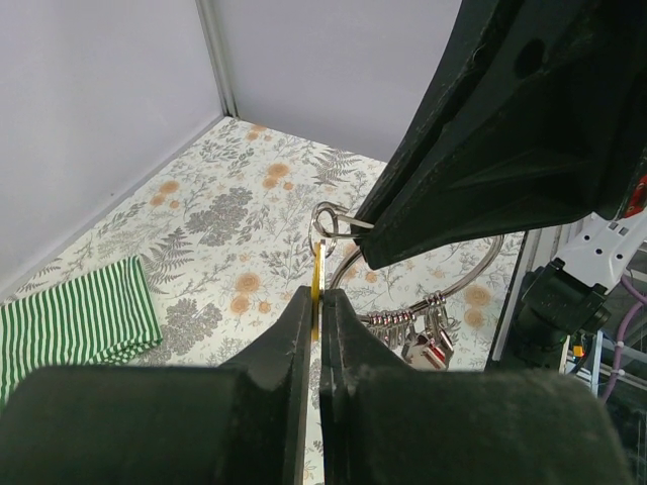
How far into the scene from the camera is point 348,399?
4.3 cm

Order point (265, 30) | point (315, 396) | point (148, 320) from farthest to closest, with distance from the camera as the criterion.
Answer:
1. point (265, 30)
2. point (148, 320)
3. point (315, 396)

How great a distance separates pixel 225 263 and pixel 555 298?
480 mm

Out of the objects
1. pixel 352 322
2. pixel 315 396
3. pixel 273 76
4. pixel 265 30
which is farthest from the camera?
pixel 273 76

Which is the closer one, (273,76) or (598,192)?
(598,192)

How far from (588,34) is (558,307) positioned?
425mm

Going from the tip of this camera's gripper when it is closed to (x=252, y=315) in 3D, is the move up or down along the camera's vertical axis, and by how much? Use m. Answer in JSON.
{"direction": "down", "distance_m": 0.083}

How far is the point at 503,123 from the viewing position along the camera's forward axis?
11.2cm

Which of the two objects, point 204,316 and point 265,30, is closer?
point 204,316

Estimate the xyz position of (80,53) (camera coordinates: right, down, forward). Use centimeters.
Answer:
(-39.8, -31.7, 63.0)

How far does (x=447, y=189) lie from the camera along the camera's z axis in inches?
5.00

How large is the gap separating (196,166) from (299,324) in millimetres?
796

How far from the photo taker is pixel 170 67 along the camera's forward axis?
0.795 metres

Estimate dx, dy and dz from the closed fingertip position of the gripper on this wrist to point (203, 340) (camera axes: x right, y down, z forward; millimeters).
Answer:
(-173, 115, 417)

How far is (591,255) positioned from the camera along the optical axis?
0.421m

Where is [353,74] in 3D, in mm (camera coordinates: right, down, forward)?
(54, -341, 768)

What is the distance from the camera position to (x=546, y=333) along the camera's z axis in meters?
0.503

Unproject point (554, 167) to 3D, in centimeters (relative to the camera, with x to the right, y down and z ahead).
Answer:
(7.2, -2.5, 12.2)

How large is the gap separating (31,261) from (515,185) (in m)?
0.785

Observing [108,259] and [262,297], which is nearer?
[262,297]

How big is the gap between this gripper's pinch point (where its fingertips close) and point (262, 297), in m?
0.475

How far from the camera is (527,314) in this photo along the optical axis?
1.692 feet

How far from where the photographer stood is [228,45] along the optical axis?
86.0 cm

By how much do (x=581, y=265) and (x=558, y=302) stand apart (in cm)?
4.9

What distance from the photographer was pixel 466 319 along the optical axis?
57.4 centimetres

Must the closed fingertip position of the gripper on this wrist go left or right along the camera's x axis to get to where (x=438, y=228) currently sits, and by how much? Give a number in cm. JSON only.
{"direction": "right", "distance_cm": 4.4}

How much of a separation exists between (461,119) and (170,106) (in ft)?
2.785
